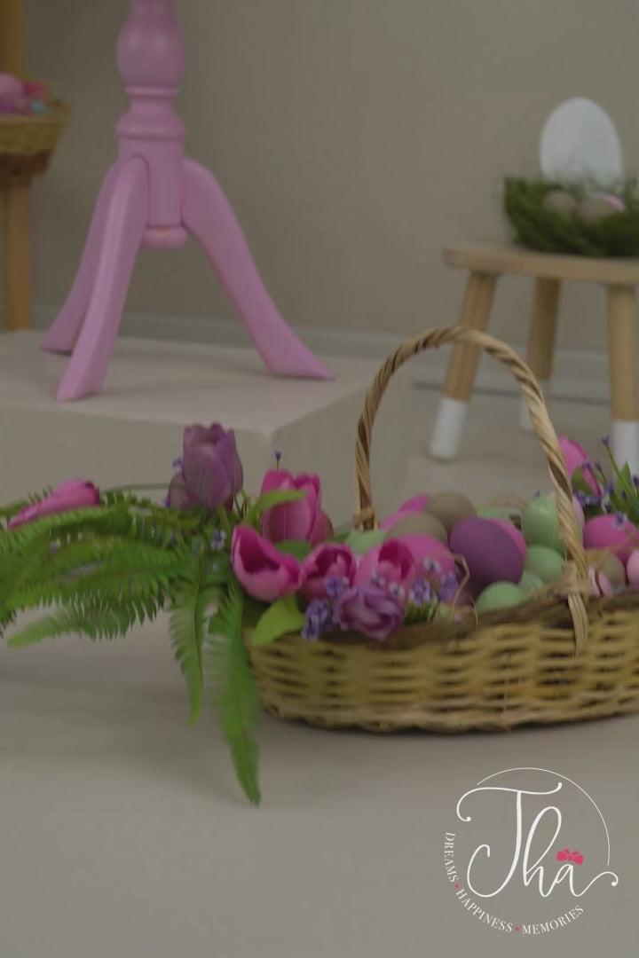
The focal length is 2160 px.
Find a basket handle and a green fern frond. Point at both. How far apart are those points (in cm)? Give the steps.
Basket handle: pixel (532, 408), depth ≈ 173.6 cm
Green fern frond: pixel (232, 689), depth ≈ 163.3 cm
Gap in the image plane ≈ 32.0 cm
Depth gap = 173.6 − 163.3 = 10.3 cm
Straight-line distance = √(gap in the image plane² + depth gap²) = √(32.0² + 10.3²) = 33.6 cm
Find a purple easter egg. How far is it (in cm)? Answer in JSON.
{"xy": [486, 552], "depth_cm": 177.6}
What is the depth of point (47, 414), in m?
2.26
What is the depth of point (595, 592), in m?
1.74
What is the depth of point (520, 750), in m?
1.73
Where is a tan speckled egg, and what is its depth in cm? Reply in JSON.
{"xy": [419, 527], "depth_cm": 180.3}
